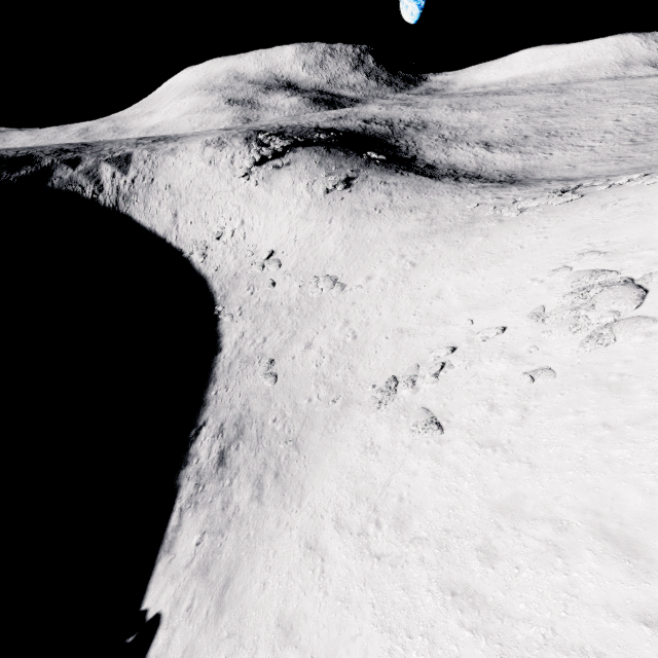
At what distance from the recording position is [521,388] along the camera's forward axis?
435 inches

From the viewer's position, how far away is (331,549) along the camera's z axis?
1023 centimetres

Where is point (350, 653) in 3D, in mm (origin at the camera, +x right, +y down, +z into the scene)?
(470, 7233, 7336)

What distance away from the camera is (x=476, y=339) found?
1488 centimetres

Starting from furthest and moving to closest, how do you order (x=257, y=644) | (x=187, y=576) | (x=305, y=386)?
(x=305, y=386) > (x=187, y=576) > (x=257, y=644)

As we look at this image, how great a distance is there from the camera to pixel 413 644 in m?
6.80

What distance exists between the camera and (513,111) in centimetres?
6969

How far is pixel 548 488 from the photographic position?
7.81m

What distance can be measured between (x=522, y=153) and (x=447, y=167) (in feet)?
40.2

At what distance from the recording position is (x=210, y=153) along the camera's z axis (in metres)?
48.6

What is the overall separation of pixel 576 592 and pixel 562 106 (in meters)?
87.1

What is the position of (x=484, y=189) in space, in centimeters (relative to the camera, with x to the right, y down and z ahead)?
(1605, -1436, 3391)

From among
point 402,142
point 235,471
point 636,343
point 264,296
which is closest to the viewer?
point 636,343

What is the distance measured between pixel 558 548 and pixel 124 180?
5871 cm

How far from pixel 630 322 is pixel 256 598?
551 inches

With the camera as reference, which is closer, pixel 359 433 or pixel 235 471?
pixel 359 433

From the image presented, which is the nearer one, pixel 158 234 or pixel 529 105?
pixel 158 234

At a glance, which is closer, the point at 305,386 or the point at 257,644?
the point at 257,644

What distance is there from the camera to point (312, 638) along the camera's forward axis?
812 centimetres

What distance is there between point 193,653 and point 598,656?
385 inches

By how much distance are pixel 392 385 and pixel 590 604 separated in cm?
1048

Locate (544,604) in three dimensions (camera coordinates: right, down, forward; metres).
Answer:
(3.99, 5.09, 6.09)

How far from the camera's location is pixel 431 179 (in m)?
41.4
